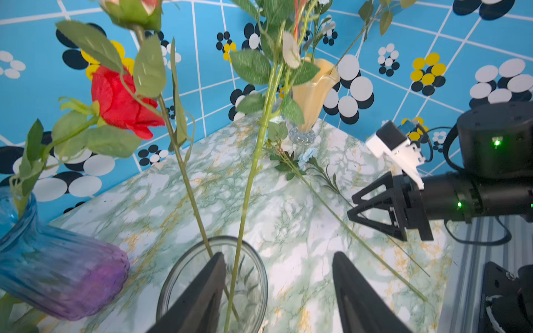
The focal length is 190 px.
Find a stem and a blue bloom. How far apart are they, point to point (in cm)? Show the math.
Stem: at (295, 170), depth ≈ 52.7 cm
Blue bloom: at (311, 151), depth ≈ 53.6 cm
Gap in the image plane ≈ 6.9 cm
Depth gap = 53.6 - 52.7 = 0.9 cm
Distance = √(gap in the image plane² + depth gap²) = √(6.9² + 0.9²) = 7.0 cm
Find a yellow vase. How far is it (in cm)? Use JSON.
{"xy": [309, 94], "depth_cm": 47.7}
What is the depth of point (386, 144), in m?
0.26
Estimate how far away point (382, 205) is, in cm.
26.3
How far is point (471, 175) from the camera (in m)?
0.23
